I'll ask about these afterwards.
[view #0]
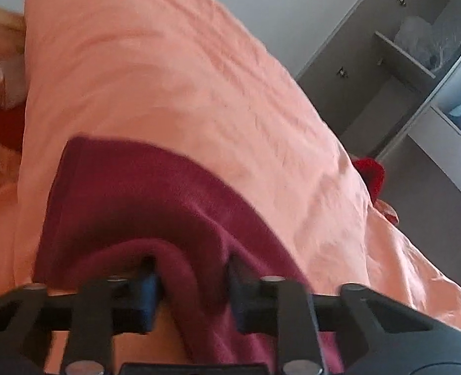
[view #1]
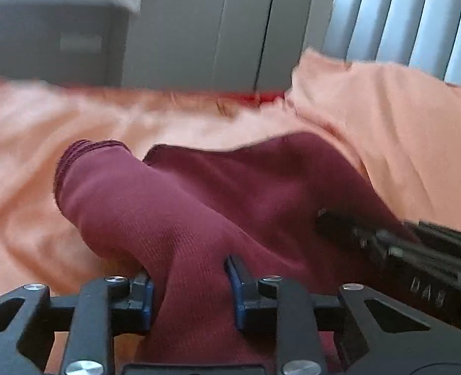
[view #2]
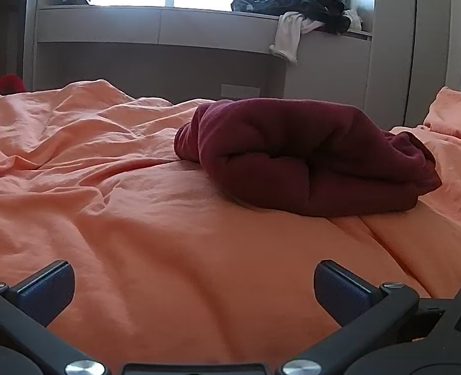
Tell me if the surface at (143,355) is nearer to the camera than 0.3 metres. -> Yep
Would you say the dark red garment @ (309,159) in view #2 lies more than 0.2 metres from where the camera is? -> Yep
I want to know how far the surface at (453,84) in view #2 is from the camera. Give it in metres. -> 1.82
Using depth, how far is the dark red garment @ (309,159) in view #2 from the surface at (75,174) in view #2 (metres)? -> 0.26
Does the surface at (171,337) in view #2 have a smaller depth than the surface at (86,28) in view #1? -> Yep
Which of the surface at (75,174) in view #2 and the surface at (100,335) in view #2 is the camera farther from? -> surface at (75,174) in view #2
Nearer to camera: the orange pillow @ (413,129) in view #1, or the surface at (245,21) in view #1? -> orange pillow @ (413,129) in view #1
